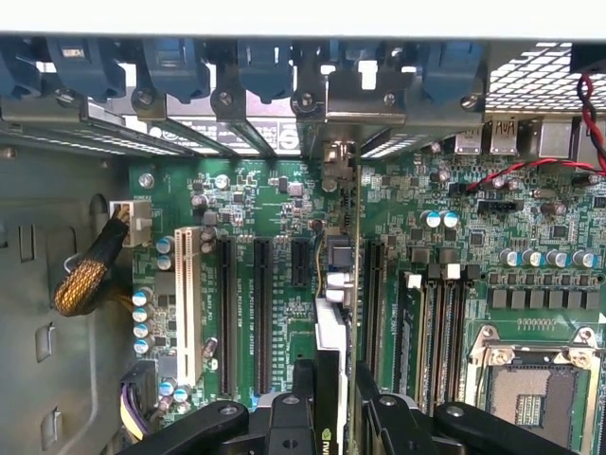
Prompt: Give a pixel on the motherboard, and its distance along the optical axis in centimetres.
Response: column 245, row 189, 20.4 centimeters

